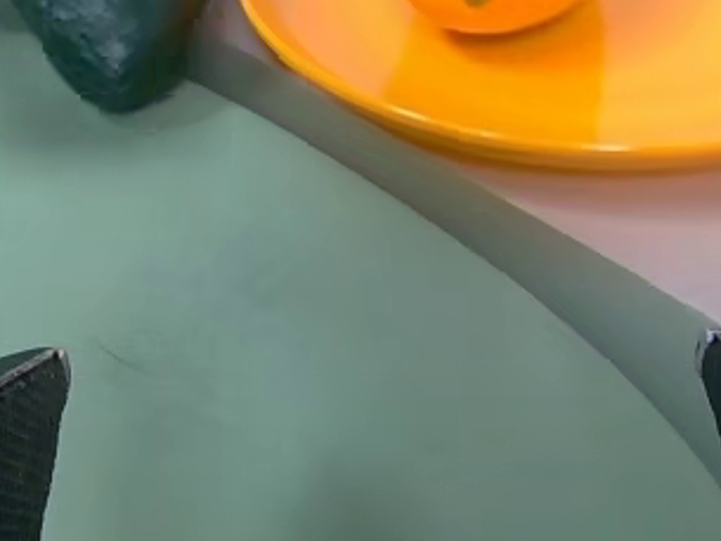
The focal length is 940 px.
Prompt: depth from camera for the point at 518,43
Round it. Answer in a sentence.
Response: It's 25 cm away.

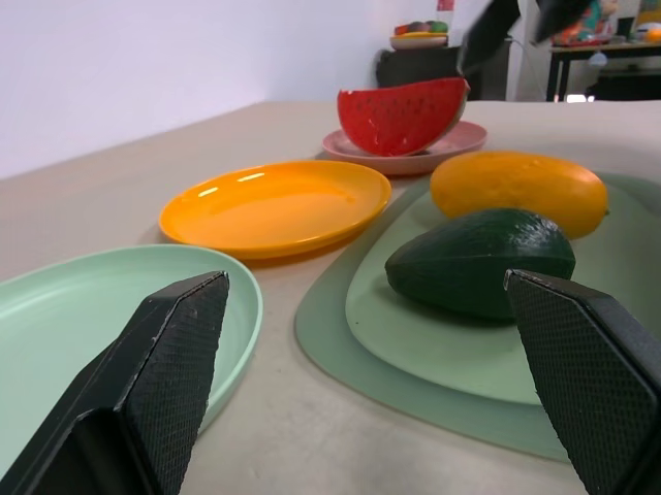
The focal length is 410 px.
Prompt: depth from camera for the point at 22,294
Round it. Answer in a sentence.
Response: It's 25 cm away.

